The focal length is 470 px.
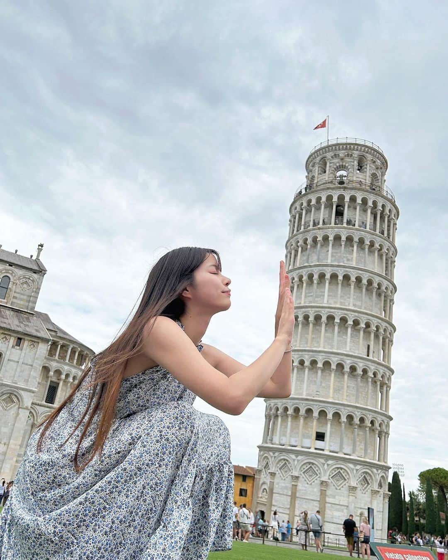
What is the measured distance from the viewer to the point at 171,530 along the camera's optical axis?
2.18 m

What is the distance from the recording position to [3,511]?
247 cm

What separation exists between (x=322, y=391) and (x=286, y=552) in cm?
2808

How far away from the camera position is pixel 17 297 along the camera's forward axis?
46344 millimetres

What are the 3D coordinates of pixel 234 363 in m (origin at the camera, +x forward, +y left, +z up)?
(3.34, -0.07, -0.59)

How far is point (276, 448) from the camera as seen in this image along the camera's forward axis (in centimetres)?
4078

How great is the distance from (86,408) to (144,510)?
2.09 feet

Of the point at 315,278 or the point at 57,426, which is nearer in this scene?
the point at 57,426

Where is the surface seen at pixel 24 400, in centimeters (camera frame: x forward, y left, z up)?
(3897, 1648, -993)

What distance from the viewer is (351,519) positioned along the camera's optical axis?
24.4 m

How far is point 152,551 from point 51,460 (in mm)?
665

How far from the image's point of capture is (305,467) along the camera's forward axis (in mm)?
39156

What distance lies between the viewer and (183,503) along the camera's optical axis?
2291 millimetres

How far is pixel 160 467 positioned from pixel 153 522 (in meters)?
0.26

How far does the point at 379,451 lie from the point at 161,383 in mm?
44178

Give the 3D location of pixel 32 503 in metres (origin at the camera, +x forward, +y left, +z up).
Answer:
(2.30, 0.94, -1.09)

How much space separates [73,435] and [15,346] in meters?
41.7

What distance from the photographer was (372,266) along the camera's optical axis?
4588 centimetres

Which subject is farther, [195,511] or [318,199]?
[318,199]

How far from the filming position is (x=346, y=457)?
127 ft

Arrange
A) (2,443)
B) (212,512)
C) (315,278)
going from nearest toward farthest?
(212,512) < (2,443) < (315,278)

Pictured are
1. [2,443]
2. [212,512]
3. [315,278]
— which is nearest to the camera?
[212,512]

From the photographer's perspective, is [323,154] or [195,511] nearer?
[195,511]
